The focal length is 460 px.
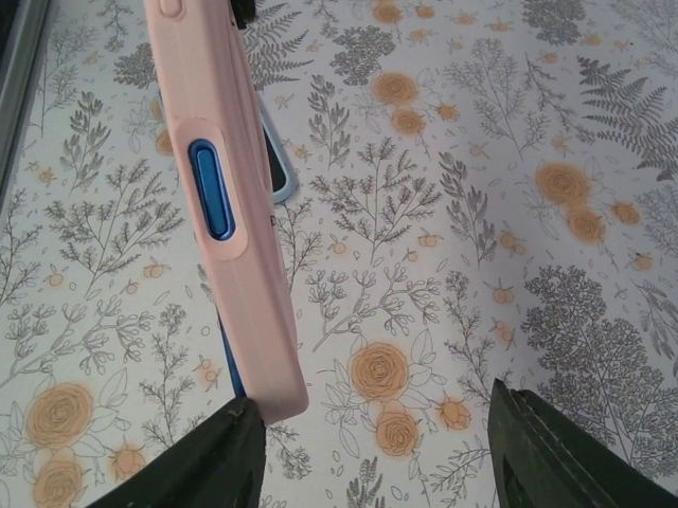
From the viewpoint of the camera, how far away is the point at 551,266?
334 mm

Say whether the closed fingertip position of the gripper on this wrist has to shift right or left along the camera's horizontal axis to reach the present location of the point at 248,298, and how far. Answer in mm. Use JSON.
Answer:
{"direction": "left", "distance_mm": 28}

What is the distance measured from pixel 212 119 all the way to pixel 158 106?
36.7cm

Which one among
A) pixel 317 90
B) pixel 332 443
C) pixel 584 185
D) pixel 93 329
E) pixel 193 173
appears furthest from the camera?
pixel 317 90

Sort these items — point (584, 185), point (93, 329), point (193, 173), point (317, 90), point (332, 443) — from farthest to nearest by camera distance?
point (317, 90) → point (584, 185) → point (93, 329) → point (332, 443) → point (193, 173)

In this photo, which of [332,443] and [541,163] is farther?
[541,163]

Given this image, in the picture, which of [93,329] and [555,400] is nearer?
[555,400]

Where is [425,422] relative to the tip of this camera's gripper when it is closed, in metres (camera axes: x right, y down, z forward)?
(0.046, 0.074, 0.193)

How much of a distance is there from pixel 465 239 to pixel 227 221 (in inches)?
11.10

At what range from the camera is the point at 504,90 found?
415mm

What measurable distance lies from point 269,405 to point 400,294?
23.9 cm

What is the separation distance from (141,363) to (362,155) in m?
0.229

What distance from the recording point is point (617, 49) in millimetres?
439

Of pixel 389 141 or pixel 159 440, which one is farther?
pixel 389 141

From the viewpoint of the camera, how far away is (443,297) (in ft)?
1.066

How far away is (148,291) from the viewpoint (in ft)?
1.096

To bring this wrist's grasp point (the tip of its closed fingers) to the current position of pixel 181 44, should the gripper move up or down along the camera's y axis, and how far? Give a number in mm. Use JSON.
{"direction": "up", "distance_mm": 73}

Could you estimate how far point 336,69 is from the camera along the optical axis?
0.430 m

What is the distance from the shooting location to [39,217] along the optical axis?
14.35 inches

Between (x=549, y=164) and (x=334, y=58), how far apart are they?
22.3cm

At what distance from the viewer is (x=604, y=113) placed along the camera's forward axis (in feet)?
1.316

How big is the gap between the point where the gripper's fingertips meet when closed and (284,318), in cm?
3.0

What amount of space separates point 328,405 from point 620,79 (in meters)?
0.408

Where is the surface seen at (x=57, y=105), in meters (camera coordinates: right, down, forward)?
(-0.244, -0.130, 0.416)

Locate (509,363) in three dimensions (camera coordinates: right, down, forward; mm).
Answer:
(117, 75, 302)

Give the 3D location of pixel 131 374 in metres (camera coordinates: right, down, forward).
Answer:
(-0.135, 0.079, 0.308)

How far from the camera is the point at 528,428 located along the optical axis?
0.075m
